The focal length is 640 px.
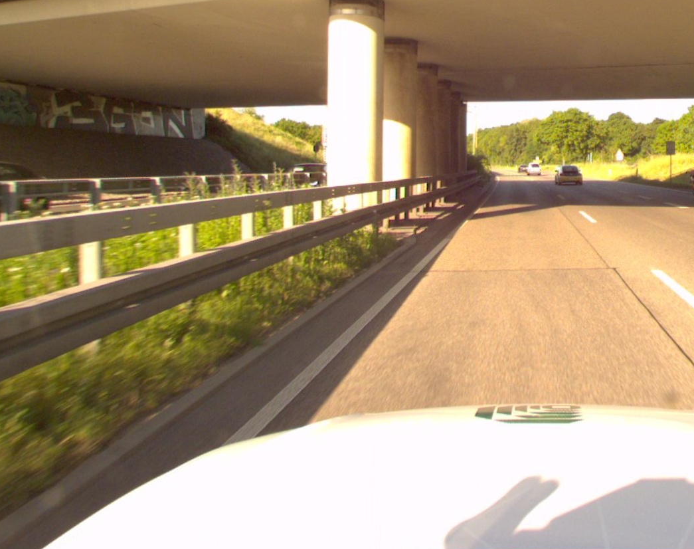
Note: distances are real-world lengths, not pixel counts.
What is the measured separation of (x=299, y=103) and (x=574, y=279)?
40.2m

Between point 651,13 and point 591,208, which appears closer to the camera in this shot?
point 651,13

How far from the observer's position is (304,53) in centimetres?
2367

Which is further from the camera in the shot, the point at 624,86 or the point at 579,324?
the point at 624,86

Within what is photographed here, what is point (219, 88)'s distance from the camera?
3823 cm

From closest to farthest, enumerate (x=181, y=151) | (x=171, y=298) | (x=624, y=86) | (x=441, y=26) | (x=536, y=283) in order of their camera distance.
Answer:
(x=171, y=298)
(x=536, y=283)
(x=441, y=26)
(x=624, y=86)
(x=181, y=151)

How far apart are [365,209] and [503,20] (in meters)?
7.19

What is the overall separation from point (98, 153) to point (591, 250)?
37.3 meters

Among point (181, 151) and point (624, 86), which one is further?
point (181, 151)

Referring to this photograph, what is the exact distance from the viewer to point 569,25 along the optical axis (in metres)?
15.8

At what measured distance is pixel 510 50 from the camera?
20184 millimetres

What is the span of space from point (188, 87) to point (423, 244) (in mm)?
28708

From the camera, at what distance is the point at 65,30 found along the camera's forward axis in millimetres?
21687

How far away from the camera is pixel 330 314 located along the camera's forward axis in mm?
7288

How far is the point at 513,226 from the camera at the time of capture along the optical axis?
1594cm

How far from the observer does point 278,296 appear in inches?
289

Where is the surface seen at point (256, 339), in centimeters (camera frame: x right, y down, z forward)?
(-68, 52, 608)

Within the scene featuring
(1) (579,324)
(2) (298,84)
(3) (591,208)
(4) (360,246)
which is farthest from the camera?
(2) (298,84)

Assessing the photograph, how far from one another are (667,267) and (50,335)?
7.69 metres

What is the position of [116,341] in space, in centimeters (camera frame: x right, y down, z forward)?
(-145, 40, 506)

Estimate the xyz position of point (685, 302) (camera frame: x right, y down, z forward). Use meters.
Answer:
(3.64, 0.38, 6.47)

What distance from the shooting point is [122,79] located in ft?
117

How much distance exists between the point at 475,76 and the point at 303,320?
22.9 m
